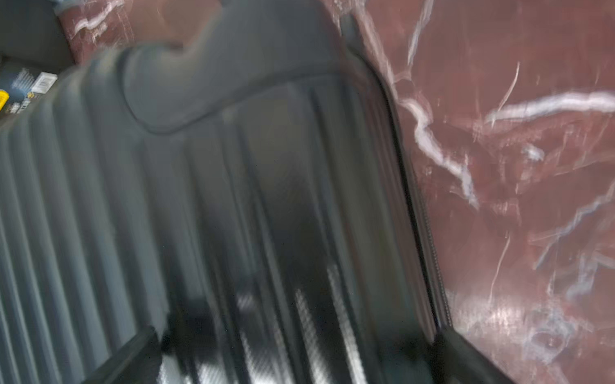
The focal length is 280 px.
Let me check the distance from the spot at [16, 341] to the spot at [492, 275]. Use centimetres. 33.7cm
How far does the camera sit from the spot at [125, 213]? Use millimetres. 103mm
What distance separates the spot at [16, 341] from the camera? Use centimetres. 12.7cm
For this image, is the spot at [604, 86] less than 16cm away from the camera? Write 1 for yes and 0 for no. 0
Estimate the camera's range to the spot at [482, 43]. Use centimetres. 24.6cm
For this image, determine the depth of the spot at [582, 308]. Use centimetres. 24.4cm
